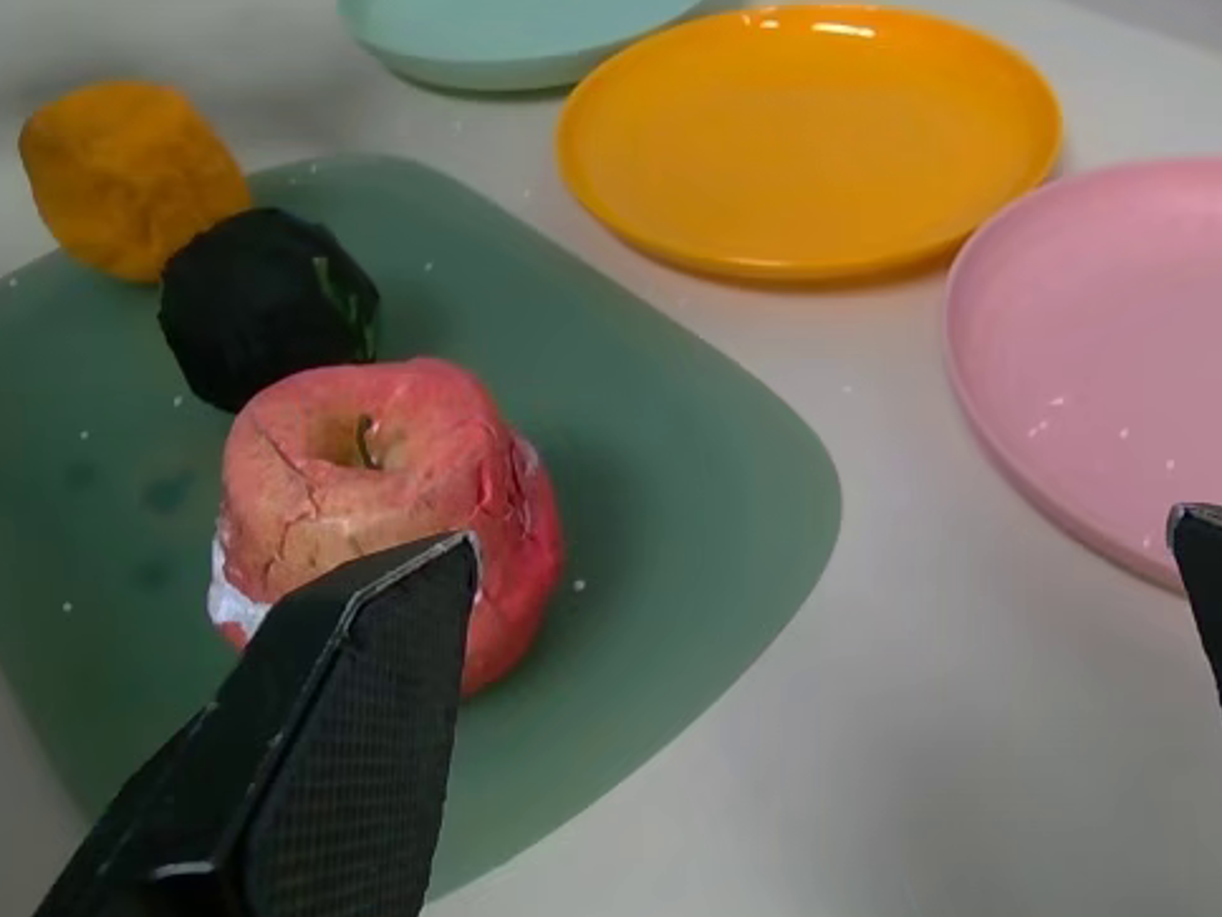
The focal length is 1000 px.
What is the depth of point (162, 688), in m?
0.248
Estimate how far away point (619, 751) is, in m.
0.232
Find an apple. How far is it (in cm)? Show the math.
Pixel: (349, 461)
Edge pixels: (223, 479), (562, 549)
Apparent size = sqrt((562 - 223)^2 + (549 - 479)^2) = 346 px
Physical size ≈ 7.2 cm
Distance from the camera = focal length * physical size / apparent size = 1000 * 7.2 / 346 = 20.8 cm
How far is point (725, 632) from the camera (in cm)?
25.2
